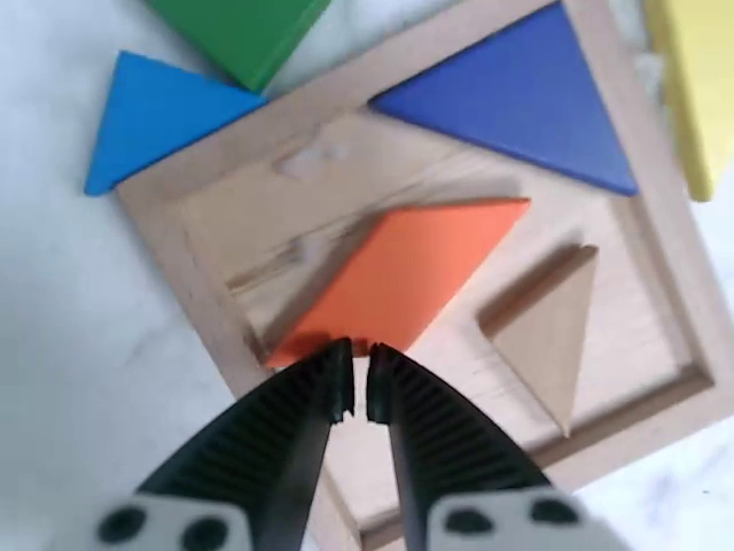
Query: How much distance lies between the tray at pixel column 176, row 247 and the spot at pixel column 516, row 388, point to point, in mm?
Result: Estimated: 94 mm.
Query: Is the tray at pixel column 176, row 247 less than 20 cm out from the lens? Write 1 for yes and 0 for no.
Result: 1
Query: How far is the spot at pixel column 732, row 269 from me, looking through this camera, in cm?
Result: The spot at pixel column 732, row 269 sits about 14.1 cm away.
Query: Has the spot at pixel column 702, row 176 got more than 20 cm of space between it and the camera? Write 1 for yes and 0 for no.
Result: 0
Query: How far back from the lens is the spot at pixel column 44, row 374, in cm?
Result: It's about 13.8 cm away.
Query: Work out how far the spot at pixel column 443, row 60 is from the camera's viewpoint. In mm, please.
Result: Roughly 119 mm.
